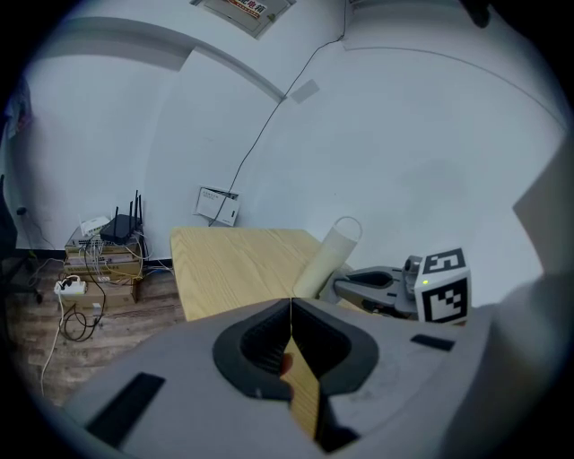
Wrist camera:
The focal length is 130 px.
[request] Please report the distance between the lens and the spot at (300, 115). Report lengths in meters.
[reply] 0.737 m
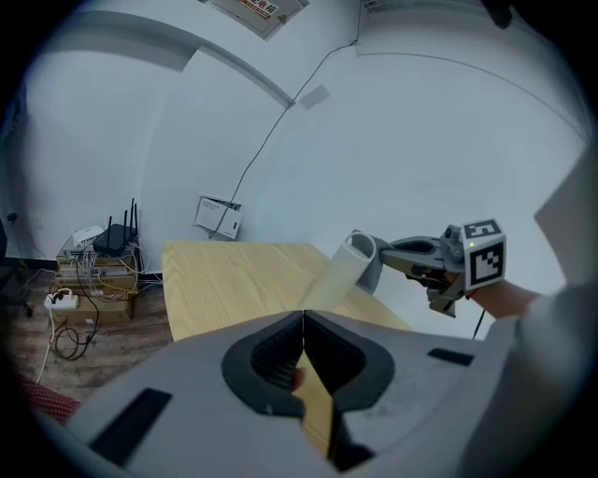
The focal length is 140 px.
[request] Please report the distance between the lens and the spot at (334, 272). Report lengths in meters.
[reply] 0.233 m
